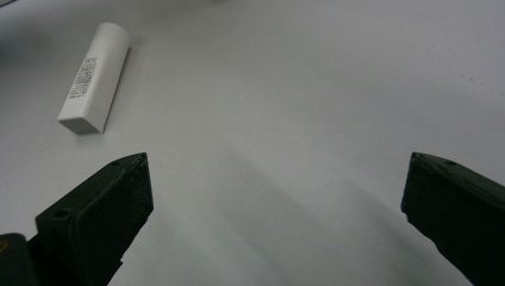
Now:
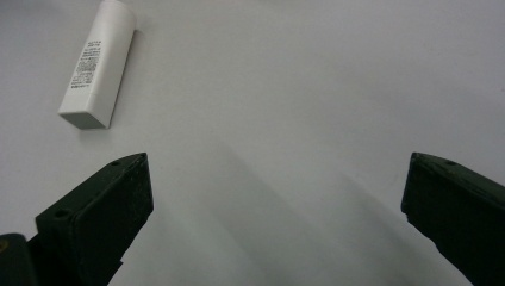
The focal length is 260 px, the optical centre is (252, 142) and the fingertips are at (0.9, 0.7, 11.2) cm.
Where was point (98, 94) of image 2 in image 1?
[92, 102]
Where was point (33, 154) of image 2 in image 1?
[36, 158]
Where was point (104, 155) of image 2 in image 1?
[99, 157]
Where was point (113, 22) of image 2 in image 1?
[108, 41]
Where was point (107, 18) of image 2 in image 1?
[103, 38]
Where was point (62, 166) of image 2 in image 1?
[60, 167]
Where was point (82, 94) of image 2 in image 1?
[78, 103]
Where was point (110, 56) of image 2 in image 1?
[104, 70]
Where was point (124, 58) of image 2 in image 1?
[118, 72]
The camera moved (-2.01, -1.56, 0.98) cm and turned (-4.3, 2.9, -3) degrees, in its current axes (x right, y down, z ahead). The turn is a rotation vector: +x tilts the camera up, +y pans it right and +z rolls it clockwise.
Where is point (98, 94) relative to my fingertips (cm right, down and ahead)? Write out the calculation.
Match in image 1: (92, 102)
Lens distortion: small
Corrected for the turn = (92, 102) rotated by (4.3, -2.9, 3) degrees = (73, 71)
Shift in x = 73 - 98 = -25 px
Pixels from centre = 73 - 252 = -179 px
Depth = (focal length * move right - pixels from centre * move ahead) / shift = (260 * (-2.01) - (-179) * 0.98) / (-25) = (-522.6 - (-175.42)) / (-25) = -347.18 / (-25) = 13.9 cm
Right of the camera = (x - centre x) * depth / focal length = (98 - 252) * 13.9 / 260 = -8.2 cm
Down from the camera = (y - centre y) * depth / focal length = (94 - 142) * 13.9 / 260 = -2.6 cm
From the fingertips = (right, down, depth) - fingertips = (-8.2, -2.6, 13.9) - (0.9, 0.7, 11.2) = (-9.1, -3.3, 2.7) cm
Between the fingers? no
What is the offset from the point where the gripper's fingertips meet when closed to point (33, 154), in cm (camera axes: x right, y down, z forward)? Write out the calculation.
Match in image 1: (36, 158)
Lens distortion: small
Corrected for the turn = (36, 158) rotated by (4.3, -2.9, 3) degrees = (13, 127)
Shift in y = 127 - 154 = -27 px
Pixels from centre = 127 - 142 = -15 px
Depth = (focal length * move down - pixels from centre * move ahead) / shift = (260 * (-1.56) - (-15) * 0.98) / (-27) = (-405.6 - (-14.7)) / (-27) = -390.9 / (-27) = 14.5 cm
Right of the camera = (x - centre x) * depth / focal length = (33 - 252) * 14.5 / 260 = -12.2 cm
Down from the camera = (y - centre y) * depth / focal length = (154 - 142) * 14.5 / 260 = 0.7 cm
From the fingertips = (right, down, depth) - fingertips = (-12.2, 0.7, 14.5) - (0.9, 0.7, 11.2) = (-13.1, 0.0, 3.3) cm
Between the fingers? no
